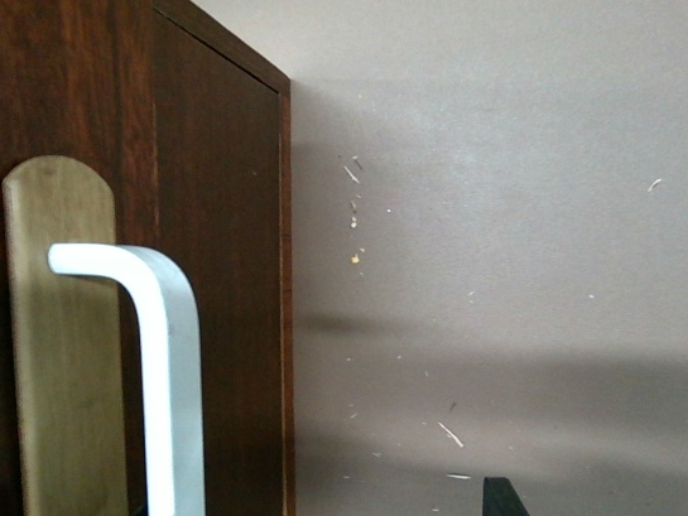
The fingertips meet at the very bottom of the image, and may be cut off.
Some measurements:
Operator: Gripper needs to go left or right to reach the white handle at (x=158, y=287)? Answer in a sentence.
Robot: To grasp the white handle at (x=158, y=287), the jaws have to slide left.
